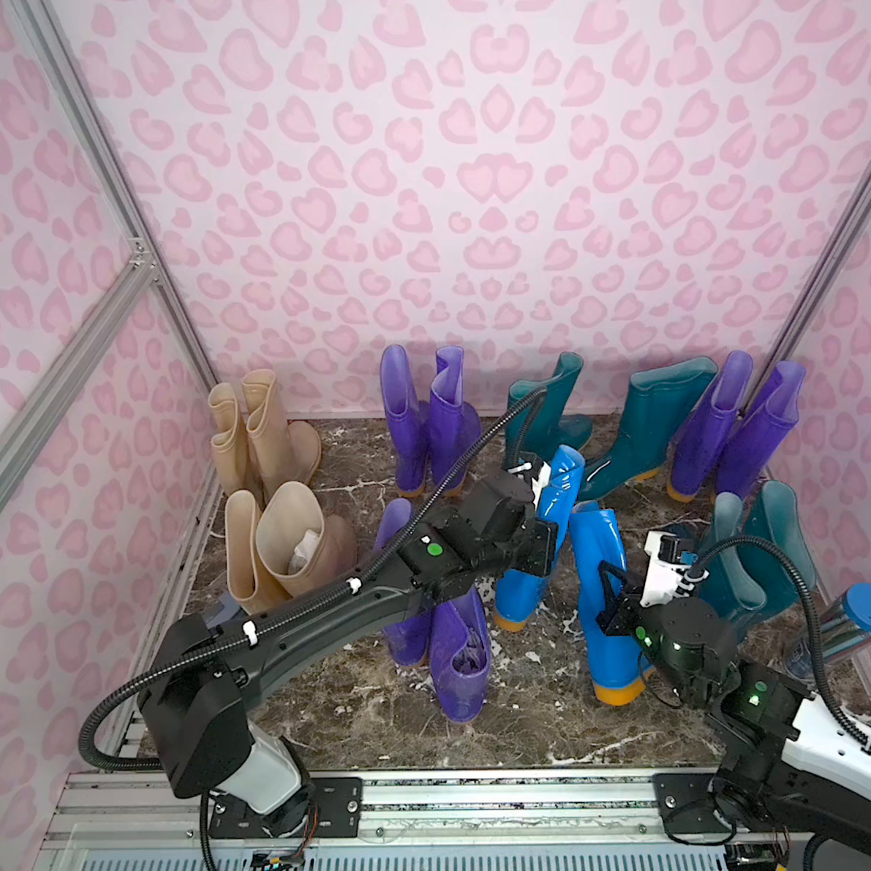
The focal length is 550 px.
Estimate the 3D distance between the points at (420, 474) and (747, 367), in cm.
61.5
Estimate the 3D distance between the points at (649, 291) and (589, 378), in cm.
22.7
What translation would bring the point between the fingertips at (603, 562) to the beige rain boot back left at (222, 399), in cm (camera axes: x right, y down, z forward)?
-59.2, -24.3, 13.8
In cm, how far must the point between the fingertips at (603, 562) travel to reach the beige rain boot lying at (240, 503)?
51.9
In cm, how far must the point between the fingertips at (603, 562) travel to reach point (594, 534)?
4.6
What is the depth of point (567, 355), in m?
0.952
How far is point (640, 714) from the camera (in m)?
0.831
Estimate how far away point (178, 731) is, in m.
0.443
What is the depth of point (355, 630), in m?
0.493
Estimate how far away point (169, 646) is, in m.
0.440
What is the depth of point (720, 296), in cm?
105.3
